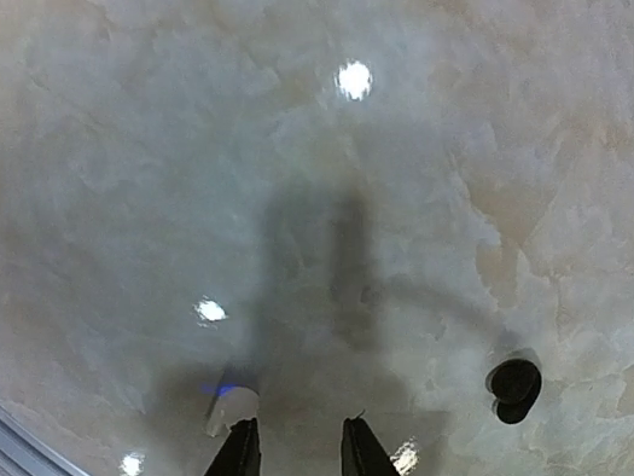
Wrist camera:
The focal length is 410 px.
[request] Depth order question: does the surface at (373, 230) come after the surface at (197, 475) going away from the camera?
[reply] no
[request] How far away from the viewer does the white earbud at (231, 405) sit?
[reply] around 15.6 centimeters
[request] Please tell me the depth of the black earbud at (513, 383) as seen from the camera.
[reply] around 14.3 centimeters
[request] Along the viewing direction, how far away is the surface at (147, 360)?
[reply] around 15.5 centimeters
[request] Tell me the distance between the camera and the surface at (358, 297).
[reply] around 14.6 centimeters
[request] Compute the depth of the surface at (337, 173) in camera coordinates.
[reply] around 13.8 centimeters
[request] How far is the surface at (588, 44) from me, looking through this camera?
[reply] around 12.4 centimeters
